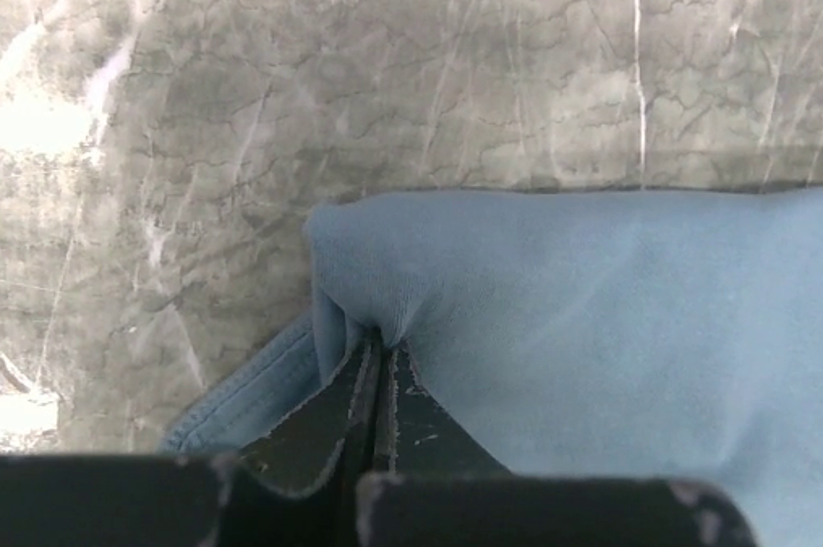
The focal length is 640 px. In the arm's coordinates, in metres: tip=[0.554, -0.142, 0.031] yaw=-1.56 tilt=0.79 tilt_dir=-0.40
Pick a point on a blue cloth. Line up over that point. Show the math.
Blue cloth: pixel (731, 340)
Spot straight below the gripper: (369, 338)
Error right in the image ≈ 0.100 m
Error up in the image ≈ -0.005 m
Image right, in the arm's axes = (cos(yaw), sin(yaw)) = (cos(-1.56), sin(-1.56)) = (0.011, -1.000)
Image up, in the arm's axes = (-sin(yaw), cos(yaw)) = (1.000, 0.011)
Move = error right × image right + error up × image up = 0.100 × (0.011, -1.000) + (-0.005) × (1.000, 0.011) = (-0.004, -0.100) m
Target = tip + move = (0.554, -0.142) + (-0.004, -0.100) = (0.550, -0.242) m
Length of the move = √((-0.004)² + (-0.100)²) = 0.100 m
Already lined up (within 0.02 m)? 0.100 ≥ 0.02, so no
